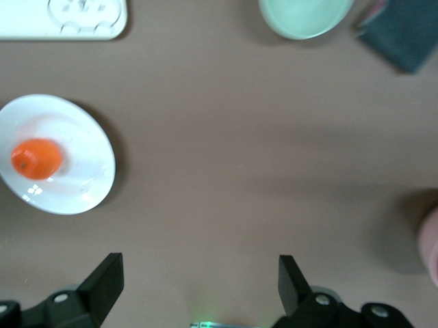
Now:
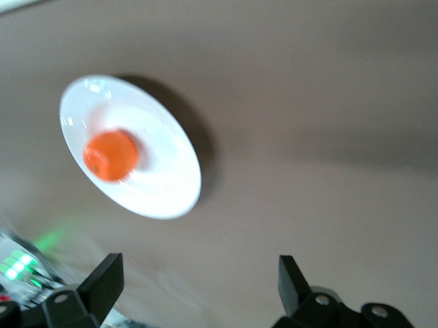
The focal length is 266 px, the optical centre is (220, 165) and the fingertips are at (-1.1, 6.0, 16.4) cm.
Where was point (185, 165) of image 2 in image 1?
[102, 170]
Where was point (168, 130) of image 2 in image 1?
[92, 142]
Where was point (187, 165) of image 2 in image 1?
[103, 169]
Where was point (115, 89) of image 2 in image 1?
[56, 106]
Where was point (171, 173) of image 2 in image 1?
[87, 177]
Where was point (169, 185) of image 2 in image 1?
[84, 187]
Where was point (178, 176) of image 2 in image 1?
[93, 179]
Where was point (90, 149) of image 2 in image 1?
[20, 149]
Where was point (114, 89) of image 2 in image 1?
[56, 106]
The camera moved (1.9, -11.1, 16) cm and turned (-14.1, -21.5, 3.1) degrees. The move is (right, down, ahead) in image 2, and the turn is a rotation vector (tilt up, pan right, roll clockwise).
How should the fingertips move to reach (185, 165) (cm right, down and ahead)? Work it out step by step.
In image 1: (102, 170)
Lens distortion: small
Without the rotation = (102, 170) rotated by (14.1, 21.5, -3.1) degrees = (206, 109)
Shift in y = 109 - 165 = -56 px
Pixels from centre = 109 - 165 = -56 px
Depth = (focal length · move down - pixels from centre · move ahead) / shift = (266 · (-11.1) - (-56) · 16) / (-56) = (-2952.6 - (-896)) / (-56) = -2056.6 / (-56) = 36.7 cm
Right of the camera = (x - centre x) · depth / focal length = (185 - 220) · 36.7 / 266 = -4.8 cm
Down from the camera = (y - centre y) · depth / focal length = (165 - 165) · 36.7 / 266 = 0.0 cm
From the fingertips = (right, down, depth) - fingertips = (-4.8, 0.0, 36.7) - (-1.1, 6.0, 16.4) = (-3.7, -6.0, 20.3) cm
If I closed now, would that point be between the fingertips? no
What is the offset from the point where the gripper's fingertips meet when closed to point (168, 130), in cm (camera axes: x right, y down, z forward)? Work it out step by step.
In image 1: (92, 142)
Lens distortion: small
Without the rotation = (92, 142) rotated by (14.1, 21.5, -3.1) degrees = (195, 83)
Shift in y = 83 - 130 = -47 px
Pixels from centre = 83 - 165 = -82 px
Depth = (focal length · move down - pixels from centre · move ahead) / shift = (266 · (-11.1) - (-82) · 16) / (-47) = (-2952.6 - (-1312)) / (-47) = -1640.6 / (-47) = 34.9 cm
Right of the camera = (x - centre x) · depth / focal length = (168 - 220) · 34.9 / 266 = -6.8 cm
Down from the camera = (y - centre y) · depth / focal length = (130 - 165) · 34.9 / 266 = -4.6 cm
From the fingertips = (right, down, depth) - fingertips = (-6.8, -4.6, 34.9) - (-1.1, 6.0, 16.4) = (-5.7, -10.6, 18.5) cm
If I closed now, would that point be between the fingertips? no
